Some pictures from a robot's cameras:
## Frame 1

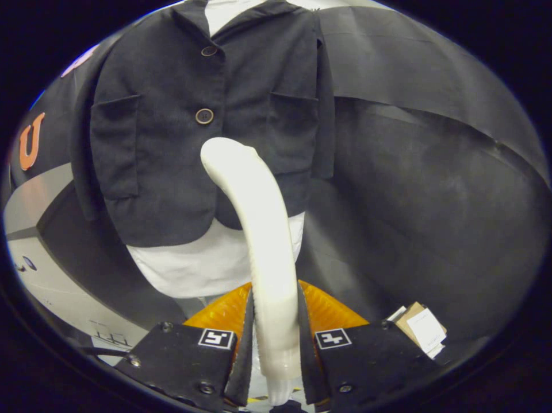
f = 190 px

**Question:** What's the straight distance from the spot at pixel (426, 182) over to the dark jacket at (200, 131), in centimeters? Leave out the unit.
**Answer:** 40.3

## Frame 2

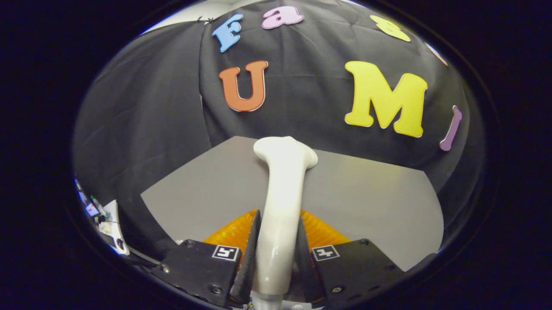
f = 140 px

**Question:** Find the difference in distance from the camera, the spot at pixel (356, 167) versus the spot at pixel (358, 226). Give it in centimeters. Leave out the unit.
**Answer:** 12.4

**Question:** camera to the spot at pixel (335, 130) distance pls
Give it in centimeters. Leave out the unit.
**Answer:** 53.4

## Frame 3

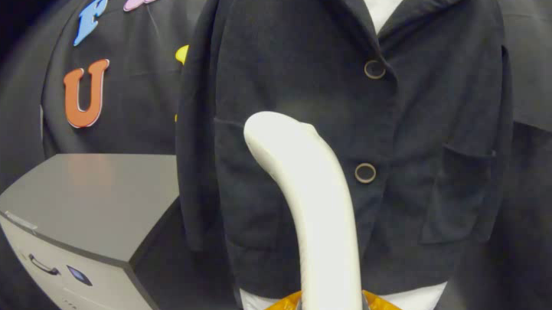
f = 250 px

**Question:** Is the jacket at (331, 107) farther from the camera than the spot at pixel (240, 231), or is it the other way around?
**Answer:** spot at pixel (240, 231)

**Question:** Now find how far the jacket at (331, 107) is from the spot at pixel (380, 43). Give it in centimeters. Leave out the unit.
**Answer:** 9.7

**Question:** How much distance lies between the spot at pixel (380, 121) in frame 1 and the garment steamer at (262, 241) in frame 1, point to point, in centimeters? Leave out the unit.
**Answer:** 39.9

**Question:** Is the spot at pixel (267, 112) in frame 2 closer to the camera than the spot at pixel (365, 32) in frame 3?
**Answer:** Nope.

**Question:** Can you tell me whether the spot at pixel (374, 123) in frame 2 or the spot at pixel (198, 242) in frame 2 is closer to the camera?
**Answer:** spot at pixel (198, 242) in frame 2

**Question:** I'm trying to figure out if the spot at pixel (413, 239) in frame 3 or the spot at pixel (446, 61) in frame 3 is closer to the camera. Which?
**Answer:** spot at pixel (446, 61) in frame 3

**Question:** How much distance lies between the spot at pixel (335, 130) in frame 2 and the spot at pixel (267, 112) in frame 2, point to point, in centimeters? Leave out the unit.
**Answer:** 31.1

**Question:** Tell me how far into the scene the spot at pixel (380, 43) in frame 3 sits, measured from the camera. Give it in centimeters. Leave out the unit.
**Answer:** 21.1

